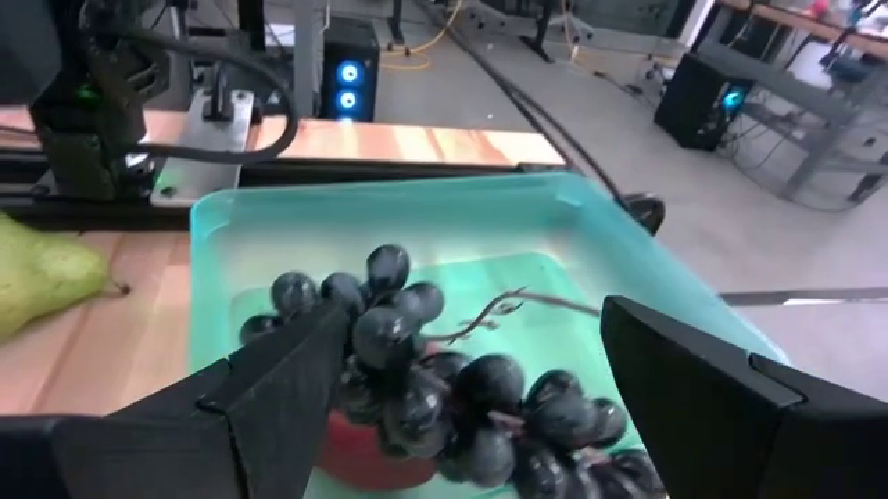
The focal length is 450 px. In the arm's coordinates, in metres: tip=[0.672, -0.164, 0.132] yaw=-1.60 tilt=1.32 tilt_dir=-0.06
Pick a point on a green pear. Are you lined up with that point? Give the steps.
Green pear: pixel (53, 270)
Where the gripper would land if lowered straight down: (455, 436)
Error right in the picture ≈ -0.194 m
Error up in the picture ≈ 0.093 m
Picture right, in the arm's axes = (cos(yaw), sin(yaw)) = (cos(-1.60), sin(-1.60)) = (-0.029, -1.000)
Picture up, in the arm's axes = (-sin(yaw), cos(yaw)) = (1.000, -0.029)
Move = error right × picture right + error up × picture up = -0.194 × (-0.029, -1.000) + 0.093 × (1.000, -0.029) = (0.099, 0.191) m
Target = tip + move = (0.672, -0.164) + (0.099, 0.191) = (0.771, 0.027) m
Distance to move = √(0.099² + 0.191²) = 0.215 m
Lined up (within 0.02 m)? 0.215 ≥ 0.02, so no
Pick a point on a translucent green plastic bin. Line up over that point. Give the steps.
Translucent green plastic bin: pixel (497, 234)
Where the gripper would land if lowered straight down: (455, 436)
Error right in the picture ≈ 0.044 m
Error up in the picture ≈ 0.204 m
Picture right, in the arm's axes = (cos(yaw), sin(yaw)) = (cos(-1.60), sin(-1.60)) = (-0.029, -1.000)
Picture up, in the arm's axes = (-sin(yaw), cos(yaw)) = (1.000, -0.029)
Move = error right × picture right + error up × picture up = 0.044 × (-0.029, -1.000) + 0.204 × (1.000, -0.029) = (0.203, -0.050) m
Target = tip + move = (0.672, -0.164) + (0.203, -0.050) = (0.875, -0.214) m
Distance to move = √(0.203² + (-0.050)²) = 0.209 m
Already lined up (within 0.02 m)? 0.209 ≥ 0.02, so no
